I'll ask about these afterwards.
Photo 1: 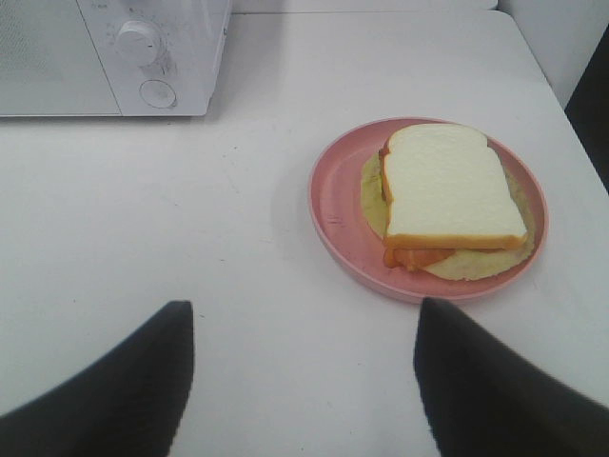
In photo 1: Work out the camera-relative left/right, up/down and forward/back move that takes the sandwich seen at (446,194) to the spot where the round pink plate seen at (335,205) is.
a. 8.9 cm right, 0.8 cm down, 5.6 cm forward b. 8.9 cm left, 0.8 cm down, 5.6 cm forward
b. 8.9 cm left, 0.8 cm down, 5.6 cm forward
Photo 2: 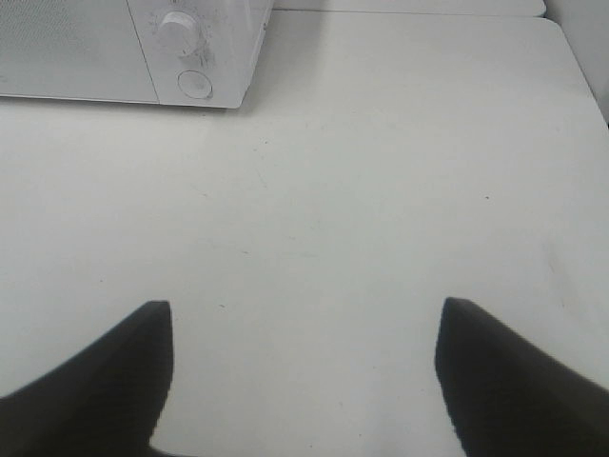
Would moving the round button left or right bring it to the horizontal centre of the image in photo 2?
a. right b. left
a. right
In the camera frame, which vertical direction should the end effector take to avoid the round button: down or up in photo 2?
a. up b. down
b. down
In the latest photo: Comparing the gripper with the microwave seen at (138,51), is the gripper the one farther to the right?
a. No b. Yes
b. Yes
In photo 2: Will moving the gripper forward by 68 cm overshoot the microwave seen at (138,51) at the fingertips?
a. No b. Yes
b. Yes
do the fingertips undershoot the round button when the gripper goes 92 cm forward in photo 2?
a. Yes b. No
b. No
